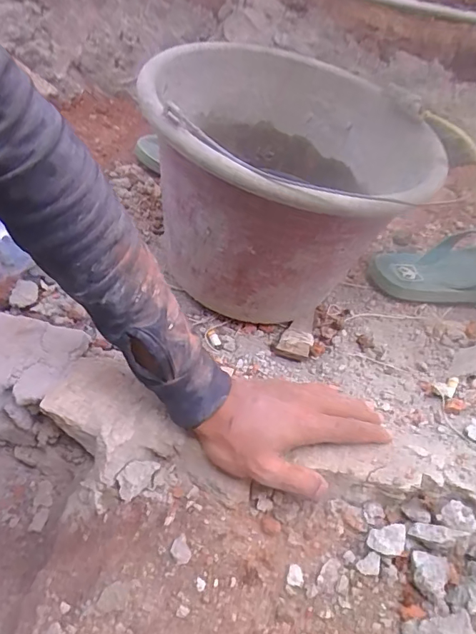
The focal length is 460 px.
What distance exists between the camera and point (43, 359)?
39.0cm

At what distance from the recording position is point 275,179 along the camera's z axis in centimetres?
31.7

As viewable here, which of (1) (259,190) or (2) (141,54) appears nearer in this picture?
(1) (259,190)

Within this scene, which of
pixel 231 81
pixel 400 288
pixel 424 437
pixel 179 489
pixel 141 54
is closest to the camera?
pixel 179 489

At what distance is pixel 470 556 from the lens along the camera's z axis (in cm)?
35.6

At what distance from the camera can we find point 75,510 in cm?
37.2

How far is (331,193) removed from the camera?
0.317m

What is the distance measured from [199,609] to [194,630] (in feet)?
0.042

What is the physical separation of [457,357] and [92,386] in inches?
14.53

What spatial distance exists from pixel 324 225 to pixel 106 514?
0.280 m

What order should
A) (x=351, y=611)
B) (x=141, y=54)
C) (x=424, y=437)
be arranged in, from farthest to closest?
(x=141, y=54), (x=424, y=437), (x=351, y=611)

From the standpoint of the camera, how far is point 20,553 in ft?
1.324

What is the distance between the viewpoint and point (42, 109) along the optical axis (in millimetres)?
259

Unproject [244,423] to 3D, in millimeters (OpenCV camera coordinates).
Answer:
(5, 79, 344)

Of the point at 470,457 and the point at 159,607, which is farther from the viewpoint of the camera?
the point at 470,457

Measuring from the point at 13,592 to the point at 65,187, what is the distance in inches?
13.22

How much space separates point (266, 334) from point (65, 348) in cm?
20.3

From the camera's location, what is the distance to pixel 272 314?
480 mm

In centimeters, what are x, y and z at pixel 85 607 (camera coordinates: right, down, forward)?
(-10.9, 20.9, 33.1)

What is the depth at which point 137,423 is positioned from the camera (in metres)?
0.369

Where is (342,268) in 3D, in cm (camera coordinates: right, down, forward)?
(9.8, -4.5, 43.3)

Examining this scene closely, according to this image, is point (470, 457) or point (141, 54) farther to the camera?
point (141, 54)

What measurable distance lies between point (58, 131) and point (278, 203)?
0.495ft
